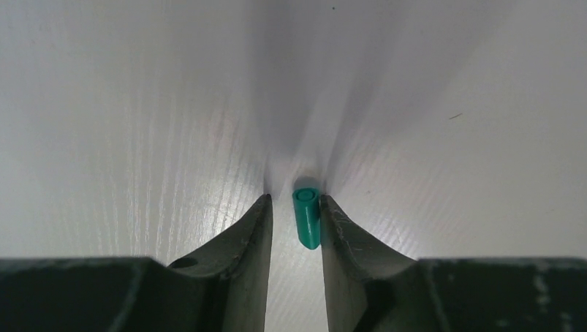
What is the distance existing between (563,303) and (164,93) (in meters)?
0.13

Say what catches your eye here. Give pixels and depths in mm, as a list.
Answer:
- teal pen cap [307,219]: 148 mm

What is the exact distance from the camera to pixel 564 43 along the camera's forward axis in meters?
0.11

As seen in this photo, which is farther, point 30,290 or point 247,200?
point 247,200

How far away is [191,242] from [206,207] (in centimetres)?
2.8

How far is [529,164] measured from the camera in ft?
0.47

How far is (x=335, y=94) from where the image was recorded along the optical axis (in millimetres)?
122

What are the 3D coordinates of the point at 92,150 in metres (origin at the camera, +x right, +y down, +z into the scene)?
(-0.087, -0.007, 0.136)

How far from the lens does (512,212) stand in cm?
16.0

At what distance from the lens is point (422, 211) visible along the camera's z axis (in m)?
0.16

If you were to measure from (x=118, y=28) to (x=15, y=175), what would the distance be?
0.09 m

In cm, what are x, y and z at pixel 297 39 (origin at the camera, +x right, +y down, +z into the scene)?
(0.2, -4.5, 11.0)

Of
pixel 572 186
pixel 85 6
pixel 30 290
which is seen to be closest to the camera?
pixel 30 290

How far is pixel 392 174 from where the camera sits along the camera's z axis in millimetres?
145

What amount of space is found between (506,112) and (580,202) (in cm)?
7.7

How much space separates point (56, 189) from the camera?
0.15 meters

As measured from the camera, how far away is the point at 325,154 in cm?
13.8

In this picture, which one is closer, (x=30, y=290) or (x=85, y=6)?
(x=30, y=290)
